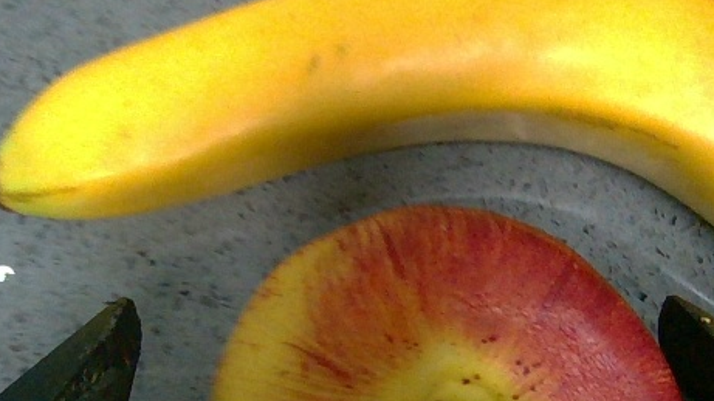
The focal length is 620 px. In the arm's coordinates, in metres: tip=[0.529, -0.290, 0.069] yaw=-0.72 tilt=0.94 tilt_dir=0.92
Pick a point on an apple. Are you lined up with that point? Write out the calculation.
Apple: at (434, 375)
Going straight down, the gripper lands at: (386, 309)
Offset right in the picture ≈ 0.005 m
Offset up in the picture ≈ -0.013 m
Picture right, in the arm's axes = (cos(yaw), sin(yaw)) = (cos(-0.72), sin(-0.72)) = (0.752, -0.659)
Picture up, in the arm's axes = (-sin(yaw), cos(yaw)) = (0.659, 0.752)
Move = offset right × picture right + offset up × picture up = 0.005 × (0.752, -0.659) + (-0.013) × (0.659, 0.752) = (-0.005, -0.013) m
Goal = tip + move = (0.529, -0.290) + (-0.005, -0.013) = (0.524, -0.303) m
Distance to move = √((-0.005)² + (-0.013)²) = 0.014 m
Lined up (within 0.02 m)? 0.014 < 0.02, so yes
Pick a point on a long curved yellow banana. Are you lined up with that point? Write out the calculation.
Long curved yellow banana: at (623, 65)
Going straight down, the gripper lands at: (386, 309)
Offset right in the picture ≈ 0.045 m
Offset up in the picture ≈ 0.045 m
Picture right, in the arm's axes = (cos(yaw), sin(yaw)) = (cos(-0.72), sin(-0.72)) = (0.752, -0.659)
Picture up, in the arm's axes = (-sin(yaw), cos(yaw)) = (0.659, 0.752)
Move = offset right × picture right + offset up × picture up = 0.045 × (0.752, -0.659) + 0.045 × (0.659, 0.752) = (0.063, 0.004) m
Goal = tip + move = (0.529, -0.290) + (0.063, 0.004) = (0.592, -0.286) m
Distance to move = √(0.063² + 0.004²) = 0.063 m
Lined up (within 0.02 m)? 0.063 ≥ 0.02, so no
